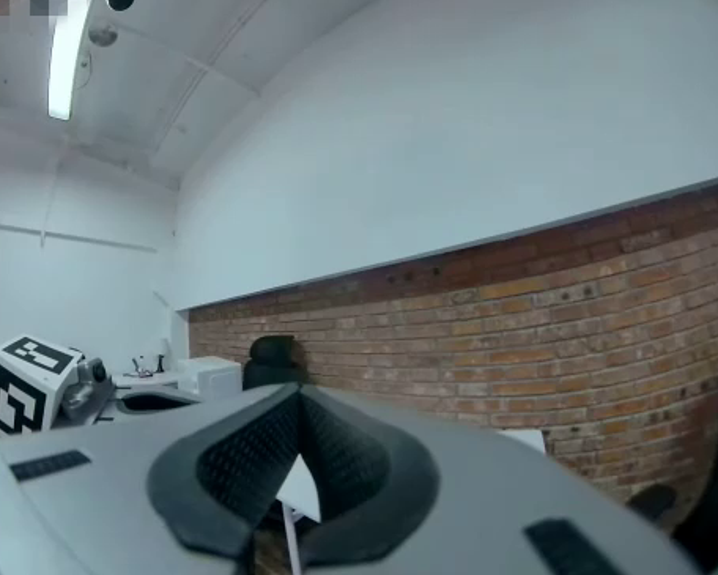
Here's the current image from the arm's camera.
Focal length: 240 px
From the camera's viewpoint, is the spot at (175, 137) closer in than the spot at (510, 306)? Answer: no
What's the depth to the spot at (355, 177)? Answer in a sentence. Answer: From the lens, the spot at (355, 177) is about 97.3 cm away.
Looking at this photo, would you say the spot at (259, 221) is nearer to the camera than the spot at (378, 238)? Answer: no
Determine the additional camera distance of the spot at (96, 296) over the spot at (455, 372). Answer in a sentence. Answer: Measured from the camera, the spot at (96, 296) sits behind the spot at (455, 372) by 47.9 cm.
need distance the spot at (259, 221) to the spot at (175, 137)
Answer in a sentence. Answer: The estimated distance from the spot at (175, 137) to the spot at (259, 221) is 150.3 cm.
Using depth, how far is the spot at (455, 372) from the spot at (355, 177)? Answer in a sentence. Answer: A string stretched from the spot at (455, 372) to the spot at (355, 177) would measure 88.4 cm.
